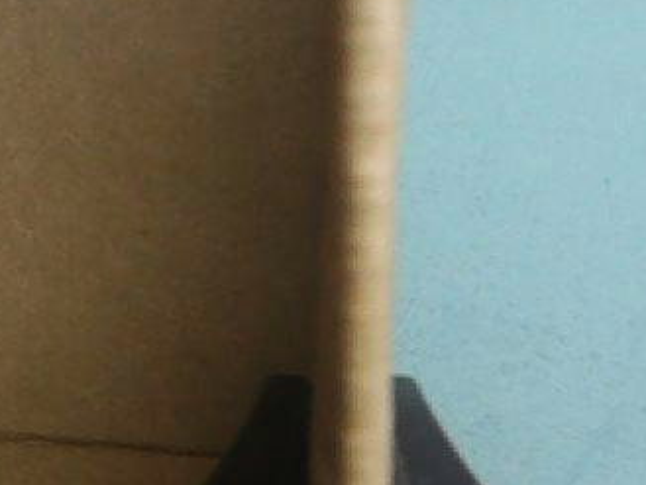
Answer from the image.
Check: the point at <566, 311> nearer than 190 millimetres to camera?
nope
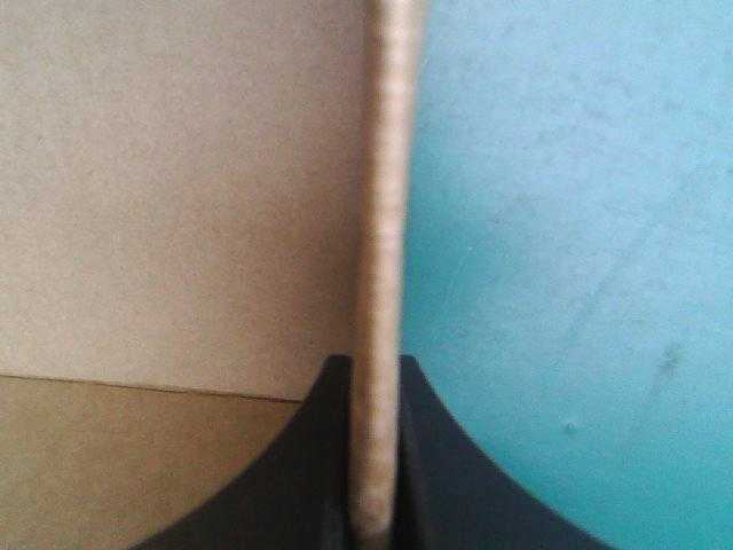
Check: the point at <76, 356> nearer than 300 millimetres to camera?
yep
